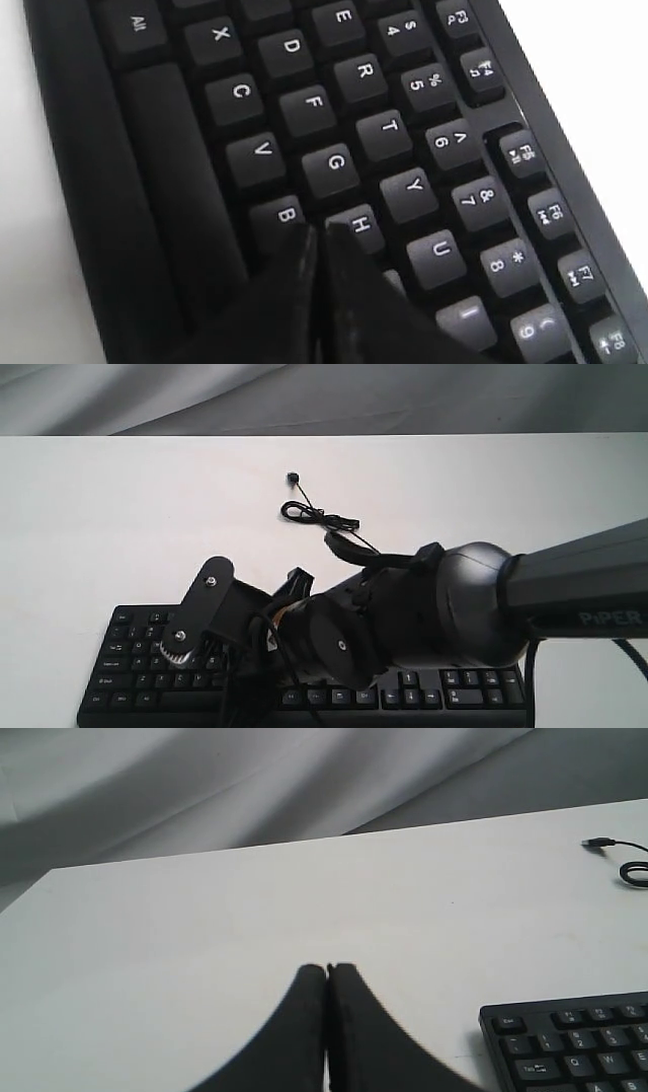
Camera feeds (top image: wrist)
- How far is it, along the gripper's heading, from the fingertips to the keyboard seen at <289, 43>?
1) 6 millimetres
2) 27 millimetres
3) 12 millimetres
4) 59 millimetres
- 4
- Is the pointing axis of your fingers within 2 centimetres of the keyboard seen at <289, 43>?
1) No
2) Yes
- 1
